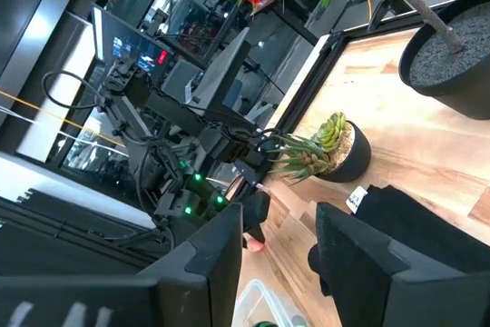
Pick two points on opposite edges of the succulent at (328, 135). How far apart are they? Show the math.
Actual size ≈ 6.1 cm
Opposite edges: (321, 147), (343, 114)
Apparent size = sqrt((343 - 321)^2 + (147 - 114)^2) = 40 px
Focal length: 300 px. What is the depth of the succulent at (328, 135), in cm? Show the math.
Depth = focal length * actual size / apparent size = 300 * 6.1 / 40 = 45.8 cm
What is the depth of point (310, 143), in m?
0.46
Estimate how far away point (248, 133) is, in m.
0.76
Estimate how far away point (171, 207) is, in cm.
43.2
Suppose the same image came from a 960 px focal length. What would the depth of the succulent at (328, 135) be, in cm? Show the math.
Depth = focal length * actual size / apparent size = 960 * 6.1 / 40 = 146.4 cm
